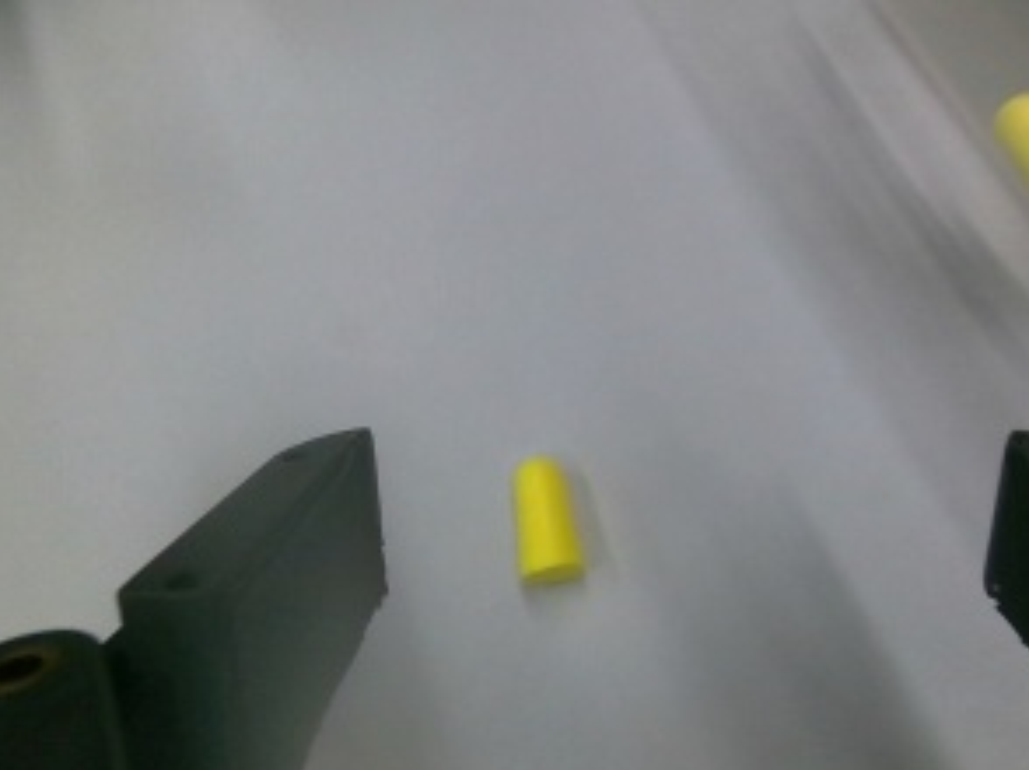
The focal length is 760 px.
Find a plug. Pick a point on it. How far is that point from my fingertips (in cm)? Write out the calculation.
Where the fingertips would meet: pixel (674, 463), depth ≈ 11.2 cm
Plug: pixel (551, 523), depth ≈ 14.7 cm
Ahead = object depth - fingertip depth = 14.7 - 11.2 = 3.5 cm
Right of the fingertips ≈ -2.1 cm
Down from the fingertips ≈ 1.4 cm
Straight-line distance = √(ahead² + right² + down²) = √(3.5² + (-2.1)² + 1.4²) = 4.3 cm
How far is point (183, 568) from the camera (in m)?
0.07
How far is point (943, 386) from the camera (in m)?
0.16
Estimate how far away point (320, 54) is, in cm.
21.7
